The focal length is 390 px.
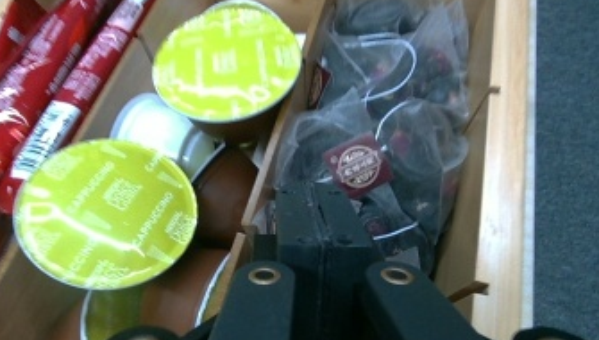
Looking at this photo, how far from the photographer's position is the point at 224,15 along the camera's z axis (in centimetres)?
15.0

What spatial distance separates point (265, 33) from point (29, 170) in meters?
0.097

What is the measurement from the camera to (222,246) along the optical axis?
0.488 feet

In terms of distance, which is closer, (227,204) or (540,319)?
(227,204)

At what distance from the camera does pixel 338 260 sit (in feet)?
0.259

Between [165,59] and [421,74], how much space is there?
0.101m

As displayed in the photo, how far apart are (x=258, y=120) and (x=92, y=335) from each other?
9.0 cm

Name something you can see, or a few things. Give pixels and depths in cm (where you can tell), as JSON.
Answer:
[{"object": "tag", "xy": [356, 163], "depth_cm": 14.5}, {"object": "clear tea bag sachets", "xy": [394, 108]}]

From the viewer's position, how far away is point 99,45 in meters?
0.159

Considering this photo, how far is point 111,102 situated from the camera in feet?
0.500

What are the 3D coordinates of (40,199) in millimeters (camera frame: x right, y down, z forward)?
(-78, 9, 111)

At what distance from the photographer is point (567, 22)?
1.125 meters

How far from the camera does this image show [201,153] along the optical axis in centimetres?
15.8

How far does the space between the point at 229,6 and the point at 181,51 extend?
0.073 meters

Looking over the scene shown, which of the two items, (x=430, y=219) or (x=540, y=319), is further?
(x=540, y=319)

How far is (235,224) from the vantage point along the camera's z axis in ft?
0.480

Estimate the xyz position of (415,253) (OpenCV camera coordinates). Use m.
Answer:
(0.041, 0.029, 0.138)
